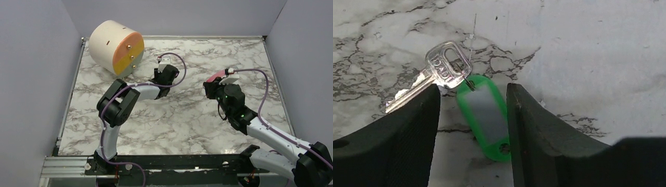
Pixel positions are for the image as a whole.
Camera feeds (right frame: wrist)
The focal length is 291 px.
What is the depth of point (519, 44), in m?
0.161
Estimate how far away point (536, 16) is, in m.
0.163
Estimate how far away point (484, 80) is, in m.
0.159
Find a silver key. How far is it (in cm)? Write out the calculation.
Pixel: (433, 72)
Edge pixels: (385, 110), (463, 53)
Apparent size = √((463 - 385)² + (110 - 53)²) = 97 px
Actual size ≈ 5.3 cm
Distance = focal length · actual size / apparent size = 291 · 5.3 / 97 = 15.9 cm
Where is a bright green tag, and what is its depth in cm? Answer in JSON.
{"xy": [486, 115], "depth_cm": 15.7}
